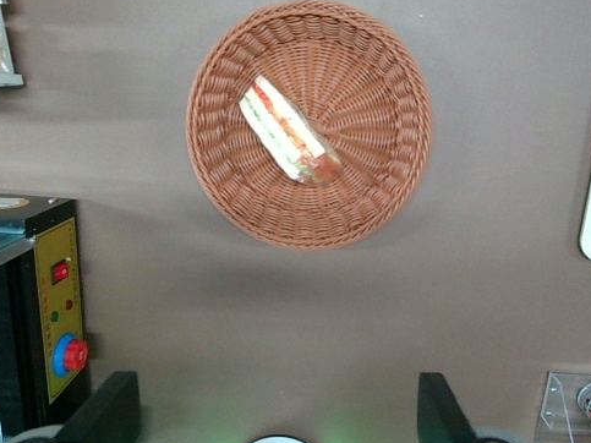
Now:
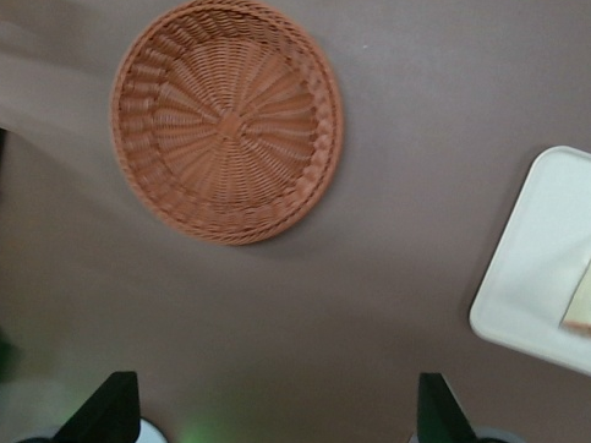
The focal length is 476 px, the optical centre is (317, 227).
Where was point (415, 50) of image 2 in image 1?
[472, 5]
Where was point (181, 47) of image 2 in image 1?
[240, 65]
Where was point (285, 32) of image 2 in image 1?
[350, 22]
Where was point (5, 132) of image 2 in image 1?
[77, 202]
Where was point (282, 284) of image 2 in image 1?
[392, 269]
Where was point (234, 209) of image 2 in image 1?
[332, 211]
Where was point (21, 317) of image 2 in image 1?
[140, 376]
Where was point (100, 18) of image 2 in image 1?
[145, 60]
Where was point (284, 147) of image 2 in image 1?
[367, 136]
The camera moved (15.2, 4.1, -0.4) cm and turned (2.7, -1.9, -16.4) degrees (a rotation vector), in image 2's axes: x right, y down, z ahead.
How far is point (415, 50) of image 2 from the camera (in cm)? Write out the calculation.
Match in image 1: (472, 5)
Lens distortion: small
Without the rotation = (472, 5) rotated by (-2.7, 1.9, 16.4) degrees = (540, 83)
Parallax in x = 540 - 415 = 125 px
Pixels from centre = 540 - 317 = 223 px
Depth = (focal length × move right - pixels from centre × move ahead) / parallax = (476 × 15.2 - 223 × (-0.4)) / 125 = (7235.2 - (-89.2)) / 125 = 7324.4 / 125 = 58.6 cm
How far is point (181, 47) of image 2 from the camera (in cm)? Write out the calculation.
Match in image 1: (240, 65)
Lens distortion: small
Without the rotation = (240, 65) rotated by (-2.7, 1.9, 16.4) degrees = (302, 77)
Parallax in x = 302 - 181 = 121 px
Pixels from centre = 302 - 317 = -15 px
Depth = (focal length × move right - pixels from centre × move ahead) / parallax = (476 × 15.2 - (-15) × (-0.4)) / 121 = (7235.2 - 6) / 121 = 7229.2 / 121 = 59.7 cm
